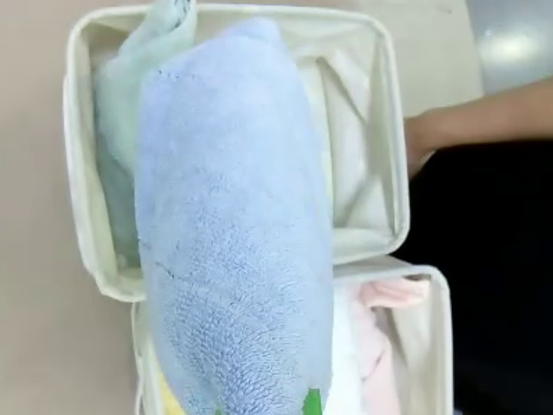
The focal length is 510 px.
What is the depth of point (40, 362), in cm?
46.0
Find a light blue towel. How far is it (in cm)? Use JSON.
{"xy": [234, 264], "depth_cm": 15.3}
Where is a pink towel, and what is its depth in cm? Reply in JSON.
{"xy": [385, 296], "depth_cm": 48.7}
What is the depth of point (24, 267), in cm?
44.4
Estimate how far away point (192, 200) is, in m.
0.164
